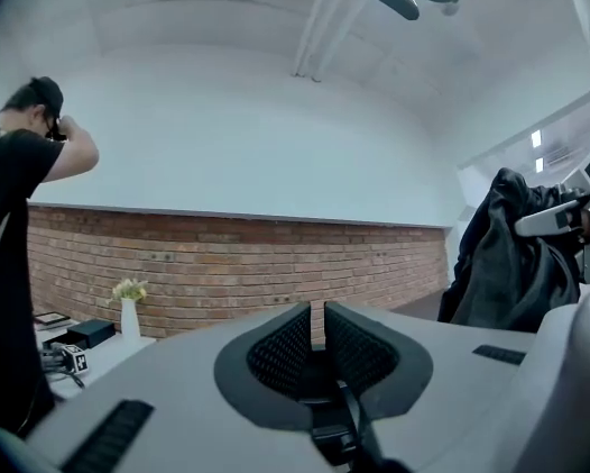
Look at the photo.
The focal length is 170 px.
<question>Is the spot at (411, 278) in front of the thin slit at (315, 320), as seen from the camera?
[A] Yes [B] No</question>
<answer>[B]</answer>
<question>Which one is closer to the lens, the spot at (202, 309) or the spot at (309, 133), in this image?
[A] the spot at (202, 309) [B] the spot at (309, 133)</question>
<answer>[A]</answer>
<question>Range to the spot at (222, 220)?
[A] 94.1 cm [B] 160.1 cm</question>
<answer>[A]</answer>
<question>Range to the spot at (276, 156)?
[A] 463.9 cm [B] 96.8 cm [C] 212.0 cm [D] 1015.4 cm</question>
<answer>[B]</answer>
<question>How far does the camera sit from the spot at (270, 98)?
[A] 49.2 cm [B] 102.2 cm</question>
<answer>[B]</answer>
<question>Camera-to-spot at (234, 118) range?
[A] 92.9 cm [B] 62.4 cm [C] 138.2 cm</question>
<answer>[A]</answer>
